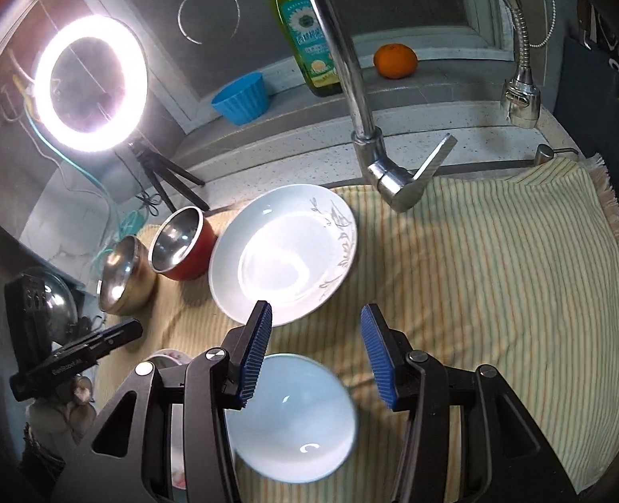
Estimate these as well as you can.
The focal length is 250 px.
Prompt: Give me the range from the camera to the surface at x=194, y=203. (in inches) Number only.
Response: 17.3

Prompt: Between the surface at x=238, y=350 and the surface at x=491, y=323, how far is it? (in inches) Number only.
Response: 8.5

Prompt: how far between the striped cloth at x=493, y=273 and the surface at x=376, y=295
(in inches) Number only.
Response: 4.9

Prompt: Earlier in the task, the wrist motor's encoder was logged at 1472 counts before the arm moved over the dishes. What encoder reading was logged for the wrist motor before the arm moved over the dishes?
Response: 1472 counts

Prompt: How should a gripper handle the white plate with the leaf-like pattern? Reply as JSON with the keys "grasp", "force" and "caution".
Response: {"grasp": "pinch the rim", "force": "gentle but firm", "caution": "it may be breakable, so avoid knocking it against the faucet or other dishes"}

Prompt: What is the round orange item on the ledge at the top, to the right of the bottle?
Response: An orange or mandarin

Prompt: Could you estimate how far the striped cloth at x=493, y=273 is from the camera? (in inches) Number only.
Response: 7.6

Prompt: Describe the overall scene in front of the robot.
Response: Dishes and metal bowls sit on a striped cloth spread beneath a kitchen faucet. Behind them is a ledge holding a few items, and a lit ring light stands at the upper left. Black gripper fingers reach in from the bottom of the view.

